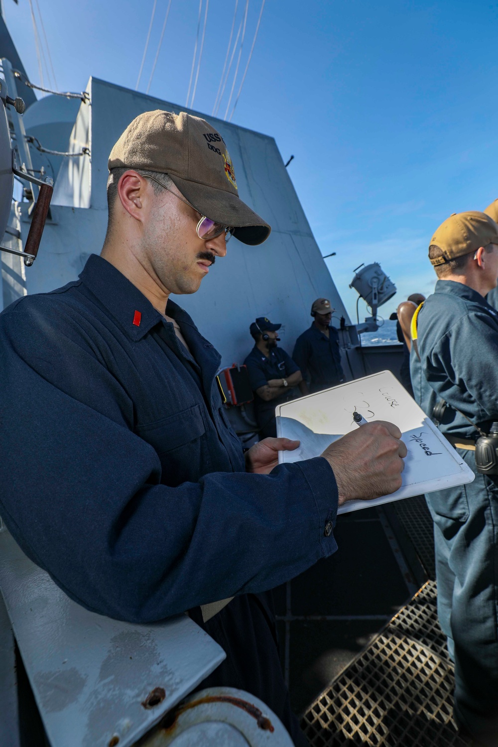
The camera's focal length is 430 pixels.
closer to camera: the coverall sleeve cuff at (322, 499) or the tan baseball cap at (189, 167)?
The nearer one is the coverall sleeve cuff.
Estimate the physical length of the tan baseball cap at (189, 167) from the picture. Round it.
Probably 29 centimetres.
